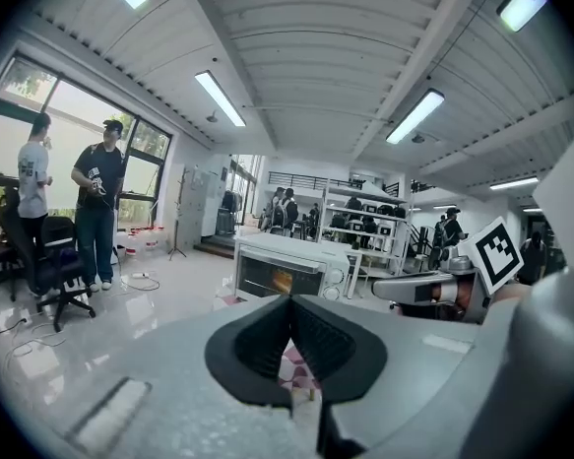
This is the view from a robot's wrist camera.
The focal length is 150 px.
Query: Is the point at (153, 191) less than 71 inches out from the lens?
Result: no
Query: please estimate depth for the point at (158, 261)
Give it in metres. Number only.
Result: 2.078
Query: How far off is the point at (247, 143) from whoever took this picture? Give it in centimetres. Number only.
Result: 352.6
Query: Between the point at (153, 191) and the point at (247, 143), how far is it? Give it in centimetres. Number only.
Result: 257.6
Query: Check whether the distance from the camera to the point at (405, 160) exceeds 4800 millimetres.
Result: no
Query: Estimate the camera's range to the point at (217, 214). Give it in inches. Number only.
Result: 157.2
